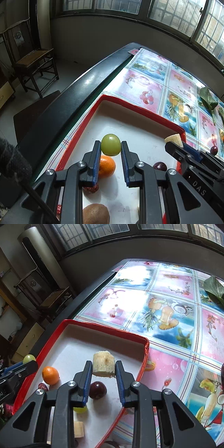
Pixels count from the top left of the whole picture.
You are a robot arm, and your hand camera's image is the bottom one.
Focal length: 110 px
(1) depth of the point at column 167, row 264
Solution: Approx. 0.303 m.
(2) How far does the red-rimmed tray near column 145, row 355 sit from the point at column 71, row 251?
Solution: Approx. 1.886 m.
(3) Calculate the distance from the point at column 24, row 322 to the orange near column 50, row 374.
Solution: Approx. 1.972 m.
